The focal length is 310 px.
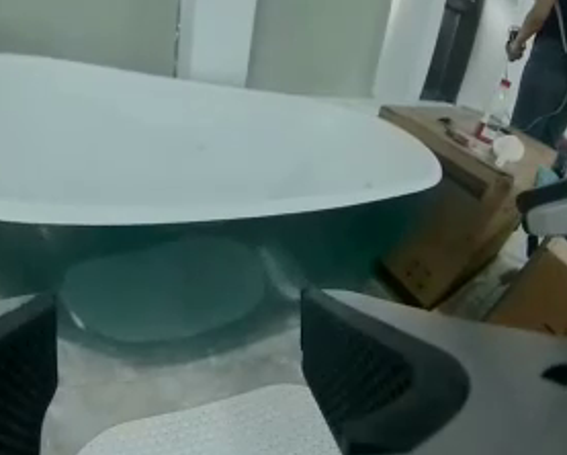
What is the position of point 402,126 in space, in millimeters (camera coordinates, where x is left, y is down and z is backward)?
(-398, -309, -994)

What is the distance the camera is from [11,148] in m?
0.522

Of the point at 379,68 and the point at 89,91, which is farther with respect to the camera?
the point at 379,68

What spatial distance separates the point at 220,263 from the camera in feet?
1.442

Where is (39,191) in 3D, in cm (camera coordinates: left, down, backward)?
(59.5, -6.1, -61.0)

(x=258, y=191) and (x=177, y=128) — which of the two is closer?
(x=177, y=128)

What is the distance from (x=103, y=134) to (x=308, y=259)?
64.6cm

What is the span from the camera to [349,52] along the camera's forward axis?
1.305 meters

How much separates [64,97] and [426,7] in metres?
1.489

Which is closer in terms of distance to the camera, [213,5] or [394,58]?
[213,5]

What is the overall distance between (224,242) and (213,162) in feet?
2.049

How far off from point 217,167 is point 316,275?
0.501 m

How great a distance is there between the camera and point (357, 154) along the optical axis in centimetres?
99.7

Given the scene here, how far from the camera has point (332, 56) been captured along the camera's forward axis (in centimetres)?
127.6

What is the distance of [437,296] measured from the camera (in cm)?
103.8

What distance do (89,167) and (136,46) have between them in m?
0.477

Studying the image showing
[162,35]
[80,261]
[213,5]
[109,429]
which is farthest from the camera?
[162,35]

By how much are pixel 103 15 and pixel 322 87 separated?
0.992 meters

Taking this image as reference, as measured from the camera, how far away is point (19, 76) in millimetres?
522

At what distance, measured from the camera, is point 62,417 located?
1.867 ft

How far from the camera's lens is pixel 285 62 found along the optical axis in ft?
3.888

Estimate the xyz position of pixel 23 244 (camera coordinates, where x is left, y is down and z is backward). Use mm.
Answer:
(254, 33, -244)

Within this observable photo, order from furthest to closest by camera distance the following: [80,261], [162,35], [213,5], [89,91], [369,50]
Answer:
[369,50], [162,35], [213,5], [89,91], [80,261]
